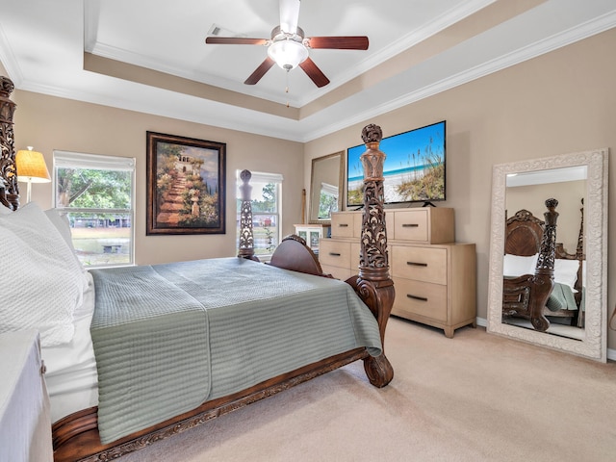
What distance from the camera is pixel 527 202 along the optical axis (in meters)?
2.74

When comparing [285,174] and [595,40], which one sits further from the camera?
[285,174]

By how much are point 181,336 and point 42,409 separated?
19.6 inches

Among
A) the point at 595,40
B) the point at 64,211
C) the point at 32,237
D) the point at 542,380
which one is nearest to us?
the point at 32,237

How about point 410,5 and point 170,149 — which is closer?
point 410,5

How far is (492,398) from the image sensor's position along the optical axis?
1.83 metres

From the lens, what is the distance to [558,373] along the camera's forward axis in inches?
84.0

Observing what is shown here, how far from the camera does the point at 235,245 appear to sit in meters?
4.82

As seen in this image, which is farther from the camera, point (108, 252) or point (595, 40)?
point (108, 252)

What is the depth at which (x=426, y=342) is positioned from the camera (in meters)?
2.75

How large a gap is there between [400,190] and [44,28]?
373 centimetres

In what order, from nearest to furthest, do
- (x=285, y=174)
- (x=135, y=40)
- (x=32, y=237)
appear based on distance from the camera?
(x=32, y=237) < (x=135, y=40) < (x=285, y=174)

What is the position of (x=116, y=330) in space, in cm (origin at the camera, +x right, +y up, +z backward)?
(-72, -38, -116)

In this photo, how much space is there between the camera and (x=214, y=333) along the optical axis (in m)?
1.36

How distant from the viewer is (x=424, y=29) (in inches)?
114

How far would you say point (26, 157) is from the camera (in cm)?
288

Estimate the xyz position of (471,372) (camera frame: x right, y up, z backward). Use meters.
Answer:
(1.15, -1.00, -2.17)

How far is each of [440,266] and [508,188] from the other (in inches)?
37.9

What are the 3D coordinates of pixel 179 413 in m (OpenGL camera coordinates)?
(-0.51, -0.73, -1.23)

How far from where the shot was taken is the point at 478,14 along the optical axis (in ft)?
8.31

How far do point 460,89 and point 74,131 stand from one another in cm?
444

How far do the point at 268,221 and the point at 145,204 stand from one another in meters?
1.91

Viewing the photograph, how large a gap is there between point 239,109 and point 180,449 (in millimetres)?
3879
